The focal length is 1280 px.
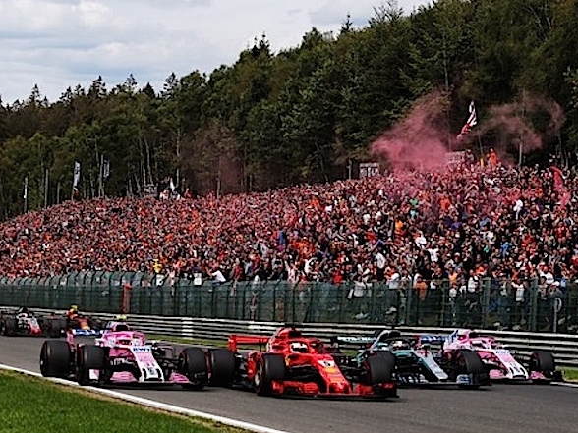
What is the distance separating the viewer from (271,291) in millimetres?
37247

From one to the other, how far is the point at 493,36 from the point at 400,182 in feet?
71.0

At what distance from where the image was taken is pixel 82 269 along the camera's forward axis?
196 feet

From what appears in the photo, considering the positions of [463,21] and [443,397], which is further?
[463,21]

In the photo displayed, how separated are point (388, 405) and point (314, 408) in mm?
1300

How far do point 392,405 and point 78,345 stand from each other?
5.71 m

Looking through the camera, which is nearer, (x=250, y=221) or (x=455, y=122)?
(x=250, y=221)

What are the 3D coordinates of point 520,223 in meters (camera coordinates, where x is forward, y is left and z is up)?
(31.23, -5.64, -0.17)

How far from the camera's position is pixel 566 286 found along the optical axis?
86.7 feet

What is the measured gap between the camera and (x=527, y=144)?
53383 millimetres

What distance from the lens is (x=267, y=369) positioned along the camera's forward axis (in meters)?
19.0

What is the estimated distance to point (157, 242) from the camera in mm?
54260

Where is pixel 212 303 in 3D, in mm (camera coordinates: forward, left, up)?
(41071, 2448, -2811)

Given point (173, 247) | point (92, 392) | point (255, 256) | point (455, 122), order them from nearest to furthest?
point (92, 392)
point (255, 256)
point (173, 247)
point (455, 122)

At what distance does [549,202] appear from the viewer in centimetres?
3155

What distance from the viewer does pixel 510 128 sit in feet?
180

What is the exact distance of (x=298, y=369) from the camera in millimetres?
19565

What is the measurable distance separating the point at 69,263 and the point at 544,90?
2441 cm

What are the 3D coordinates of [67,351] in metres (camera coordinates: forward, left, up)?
(21.29, 3.70, -2.25)

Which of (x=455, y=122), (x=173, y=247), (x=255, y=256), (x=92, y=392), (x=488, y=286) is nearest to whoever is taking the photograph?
(x=92, y=392)

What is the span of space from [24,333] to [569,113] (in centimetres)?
2361

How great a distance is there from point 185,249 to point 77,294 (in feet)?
22.4

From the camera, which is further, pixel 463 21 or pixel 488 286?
pixel 463 21
